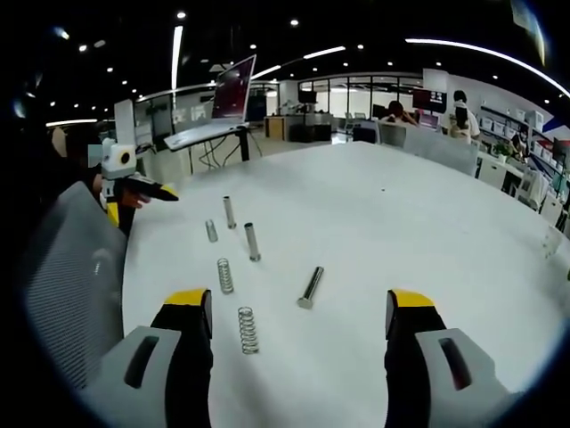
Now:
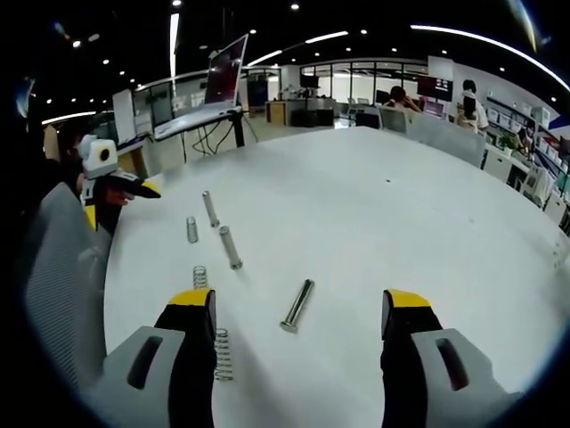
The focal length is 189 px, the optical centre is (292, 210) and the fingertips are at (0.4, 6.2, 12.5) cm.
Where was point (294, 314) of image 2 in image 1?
[309, 292]
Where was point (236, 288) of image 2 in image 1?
[256, 276]
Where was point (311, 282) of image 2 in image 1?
[321, 268]
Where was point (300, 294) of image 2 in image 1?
[312, 277]
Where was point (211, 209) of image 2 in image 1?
[230, 212]
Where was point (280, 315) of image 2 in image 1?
[296, 294]
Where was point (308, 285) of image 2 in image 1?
[319, 271]
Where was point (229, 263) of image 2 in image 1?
[248, 257]
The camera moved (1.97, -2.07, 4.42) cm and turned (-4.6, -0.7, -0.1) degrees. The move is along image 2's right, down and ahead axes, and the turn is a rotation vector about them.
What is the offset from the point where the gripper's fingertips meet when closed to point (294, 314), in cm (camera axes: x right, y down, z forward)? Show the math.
Same point in image 1: (309, 292)
Lens distortion: too large to triangulate
Depth by eye ≈ 16.0 cm
Right of the camera ≈ 0.2 cm
Down from the camera ≈ 9.9 cm
Offset = (right, down, depth) − fingertips = (0.2, 9.9, 16.0) − (0.4, 6.2, 12.5) = (-0.2, 3.7, 3.5) cm
Would closing now pinch that exact spot? no
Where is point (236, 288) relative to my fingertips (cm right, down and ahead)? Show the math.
Same point in image 1: (256, 276)
Lens distortion: too large to triangulate
Depth by eye ≈ 19.0 cm
Right of the camera ≈ -6.2 cm
Down from the camera ≈ 8.6 cm
Offset = (right, down, depth) − fingertips = (-6.2, 8.6, 19.0) − (0.4, 6.2, 12.5) = (-6.6, 2.4, 6.5) cm
Would closing now pinch that exact spot? no
